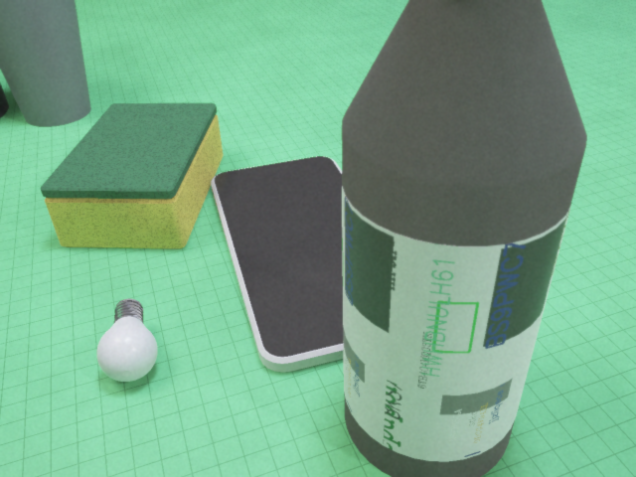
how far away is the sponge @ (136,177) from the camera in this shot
Looks like 29.3 centimetres.

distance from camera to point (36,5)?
Close to 38.0 centimetres.

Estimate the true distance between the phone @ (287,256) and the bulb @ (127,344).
9.0 centimetres

